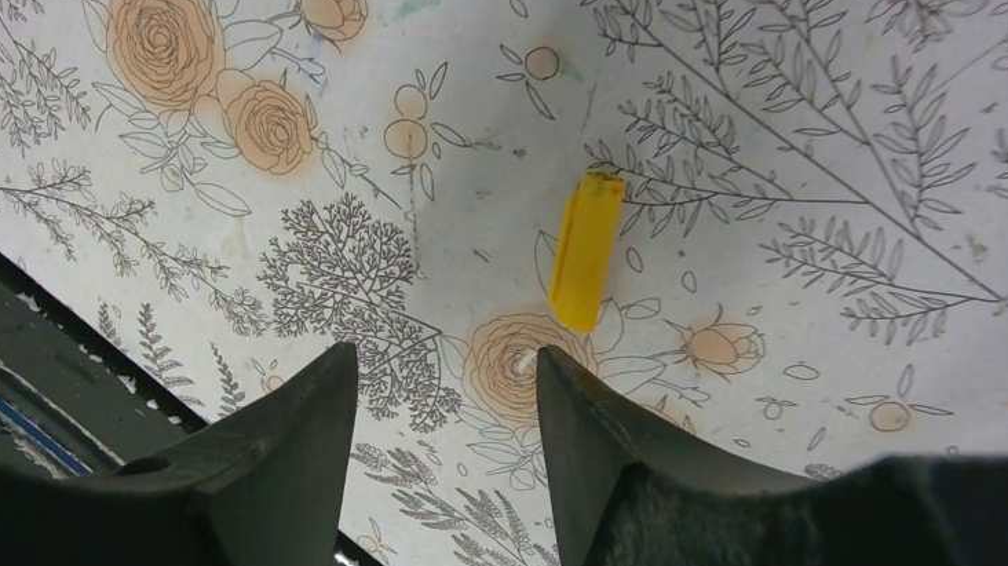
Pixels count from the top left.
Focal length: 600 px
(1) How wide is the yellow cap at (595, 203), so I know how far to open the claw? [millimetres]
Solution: Around 14 millimetres across.
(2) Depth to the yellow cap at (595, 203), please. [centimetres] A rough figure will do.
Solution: Approximately 15 centimetres.
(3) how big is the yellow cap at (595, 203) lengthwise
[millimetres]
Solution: 43 millimetres, roughly.
